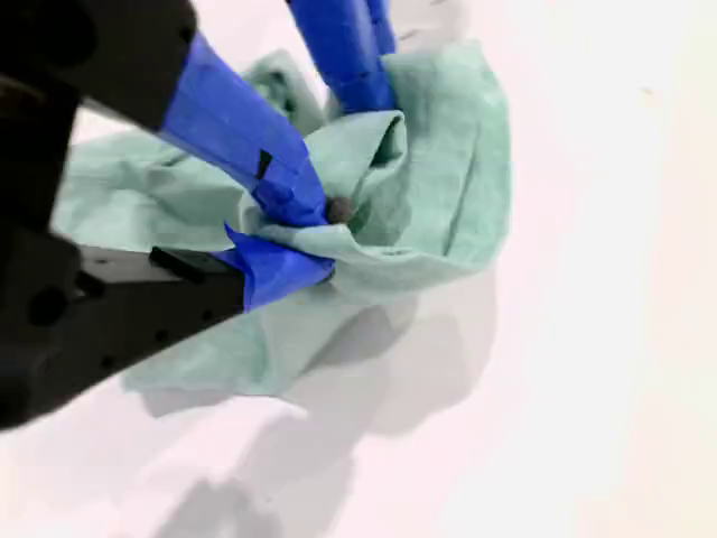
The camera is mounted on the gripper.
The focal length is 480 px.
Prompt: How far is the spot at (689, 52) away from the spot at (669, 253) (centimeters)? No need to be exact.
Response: about 10 cm

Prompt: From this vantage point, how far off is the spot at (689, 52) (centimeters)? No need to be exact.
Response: about 21 cm

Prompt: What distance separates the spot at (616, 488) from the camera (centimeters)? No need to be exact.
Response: about 15 cm

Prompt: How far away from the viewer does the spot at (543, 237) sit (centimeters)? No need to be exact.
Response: about 19 cm

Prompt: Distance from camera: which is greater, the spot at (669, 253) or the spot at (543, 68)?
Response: the spot at (543, 68)

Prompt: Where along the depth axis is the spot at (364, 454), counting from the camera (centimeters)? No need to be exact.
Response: about 17 cm

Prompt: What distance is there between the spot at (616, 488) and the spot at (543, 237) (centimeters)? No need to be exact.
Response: about 10 cm

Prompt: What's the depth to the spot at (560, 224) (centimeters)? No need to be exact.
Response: about 19 cm

